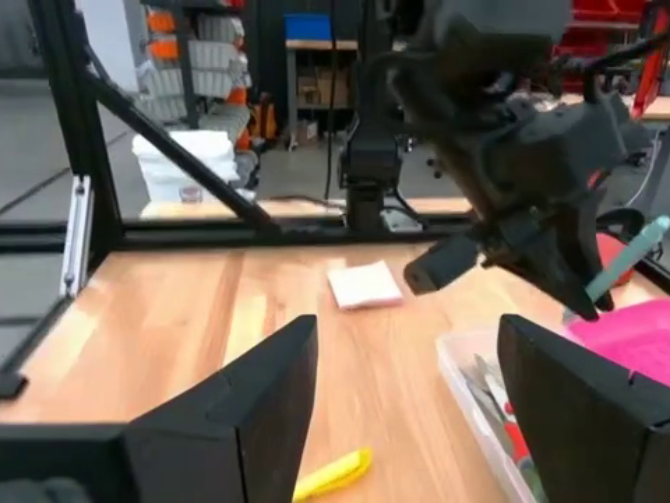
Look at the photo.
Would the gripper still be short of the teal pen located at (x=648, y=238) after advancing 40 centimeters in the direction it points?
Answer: Nope.
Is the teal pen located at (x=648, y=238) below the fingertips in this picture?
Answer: Nope.
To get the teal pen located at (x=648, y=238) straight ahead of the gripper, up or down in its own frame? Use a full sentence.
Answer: In the tool frame, the vertical direction toward the teal pen located at (x=648, y=238) is down.
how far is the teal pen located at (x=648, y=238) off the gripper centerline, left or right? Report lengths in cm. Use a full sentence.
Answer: Measured left/right from the fingertips, the teal pen located at (x=648, y=238) sits 15.6 centimeters to the right.
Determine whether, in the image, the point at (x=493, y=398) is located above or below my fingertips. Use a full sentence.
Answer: In the image, the point at (x=493, y=398) is below the fingertips.
